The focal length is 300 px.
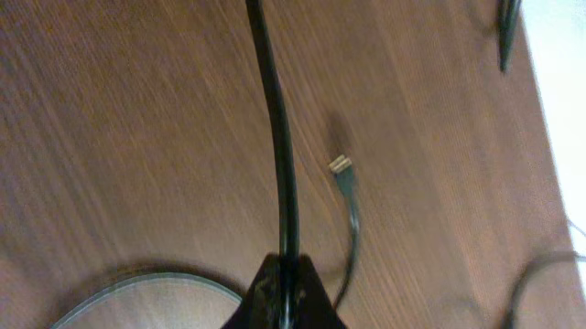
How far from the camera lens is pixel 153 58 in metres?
0.173

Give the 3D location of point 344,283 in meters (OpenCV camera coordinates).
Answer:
(0.041, 0.096, 0.240)

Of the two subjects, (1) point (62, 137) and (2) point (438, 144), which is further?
(2) point (438, 144)

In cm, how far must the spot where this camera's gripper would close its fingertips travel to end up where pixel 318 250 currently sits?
13.7

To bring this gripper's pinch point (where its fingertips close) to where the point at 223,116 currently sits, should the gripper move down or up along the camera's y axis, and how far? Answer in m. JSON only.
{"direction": "up", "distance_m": 0.065}

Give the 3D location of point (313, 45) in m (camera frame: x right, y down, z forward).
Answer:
(0.014, -0.083, 0.206)

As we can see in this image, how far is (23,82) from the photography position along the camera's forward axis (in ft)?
0.504

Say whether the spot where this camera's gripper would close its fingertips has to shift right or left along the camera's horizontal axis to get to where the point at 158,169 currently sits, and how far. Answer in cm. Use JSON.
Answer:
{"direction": "left", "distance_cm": 8.2}

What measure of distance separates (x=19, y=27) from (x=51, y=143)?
2.36 inches

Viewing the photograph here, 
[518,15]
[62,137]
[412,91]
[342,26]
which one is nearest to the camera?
[62,137]

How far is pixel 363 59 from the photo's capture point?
0.221m

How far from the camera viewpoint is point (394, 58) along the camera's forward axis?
230 mm

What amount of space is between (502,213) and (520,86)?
12.5cm

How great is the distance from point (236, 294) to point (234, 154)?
3.89 inches

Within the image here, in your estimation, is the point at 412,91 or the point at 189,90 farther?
the point at 412,91

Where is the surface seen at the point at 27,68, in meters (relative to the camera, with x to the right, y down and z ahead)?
(-0.139, -0.050, 0.154)

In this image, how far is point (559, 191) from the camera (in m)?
0.321

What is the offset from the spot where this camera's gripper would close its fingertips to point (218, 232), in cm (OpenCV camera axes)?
(-4.9, 1.1, 10.3)

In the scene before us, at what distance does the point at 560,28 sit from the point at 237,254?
32.2cm

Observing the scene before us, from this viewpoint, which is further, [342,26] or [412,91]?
[412,91]

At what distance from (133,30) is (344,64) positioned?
13.7 centimetres

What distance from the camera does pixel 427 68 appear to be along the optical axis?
0.242 meters

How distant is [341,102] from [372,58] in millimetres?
42

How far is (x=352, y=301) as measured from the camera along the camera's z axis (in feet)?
0.803

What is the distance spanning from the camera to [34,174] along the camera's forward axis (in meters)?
0.160

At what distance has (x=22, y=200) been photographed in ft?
0.524

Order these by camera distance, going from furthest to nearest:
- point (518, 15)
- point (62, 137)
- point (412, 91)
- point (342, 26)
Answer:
point (518, 15)
point (412, 91)
point (342, 26)
point (62, 137)
